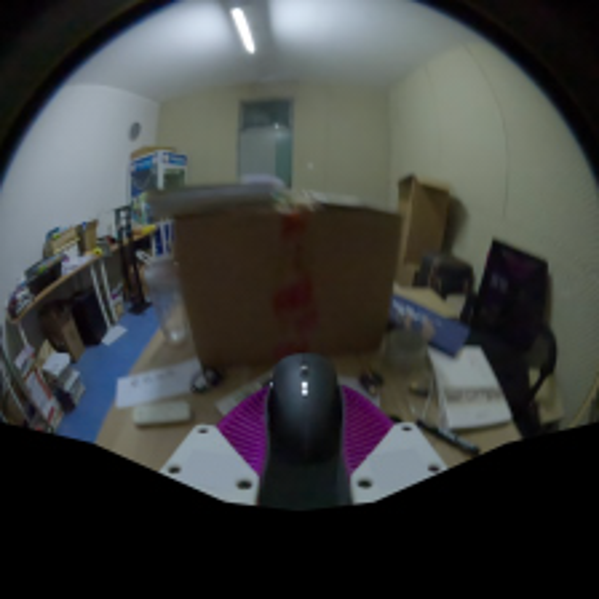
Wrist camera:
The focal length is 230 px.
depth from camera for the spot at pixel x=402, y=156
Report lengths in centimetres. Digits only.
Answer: 278.7
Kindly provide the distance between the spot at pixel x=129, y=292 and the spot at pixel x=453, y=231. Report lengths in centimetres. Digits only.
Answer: 341.0
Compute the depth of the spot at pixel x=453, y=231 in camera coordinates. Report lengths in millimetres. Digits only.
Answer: 1851
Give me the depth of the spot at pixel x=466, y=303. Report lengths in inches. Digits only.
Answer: 40.9
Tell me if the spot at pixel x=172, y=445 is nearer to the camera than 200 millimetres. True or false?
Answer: False.
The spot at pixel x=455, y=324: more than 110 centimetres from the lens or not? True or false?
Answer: False.
